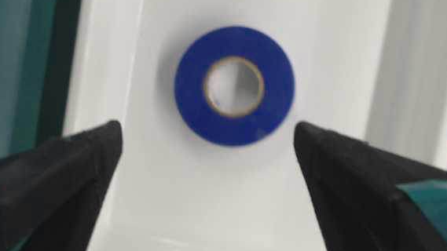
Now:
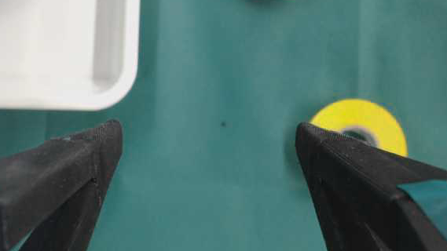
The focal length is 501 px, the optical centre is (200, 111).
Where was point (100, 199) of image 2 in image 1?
on the gripper
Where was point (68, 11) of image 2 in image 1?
hidden
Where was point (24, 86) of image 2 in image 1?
out of view
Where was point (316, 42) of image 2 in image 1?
out of view
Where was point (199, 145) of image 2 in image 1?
out of view
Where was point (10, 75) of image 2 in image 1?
[242, 248]
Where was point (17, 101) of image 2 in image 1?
out of view
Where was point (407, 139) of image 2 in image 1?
out of view
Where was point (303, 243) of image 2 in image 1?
out of view
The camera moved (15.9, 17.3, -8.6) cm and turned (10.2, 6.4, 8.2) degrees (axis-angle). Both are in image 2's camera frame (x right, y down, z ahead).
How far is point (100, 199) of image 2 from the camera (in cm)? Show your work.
In image 1: it moves with the camera, so can't triangulate
Depth by eye ≈ 14.7 cm
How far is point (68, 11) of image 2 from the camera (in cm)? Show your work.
In image 1: hidden, so can't triangulate
Depth by eye ≈ 40.2 cm
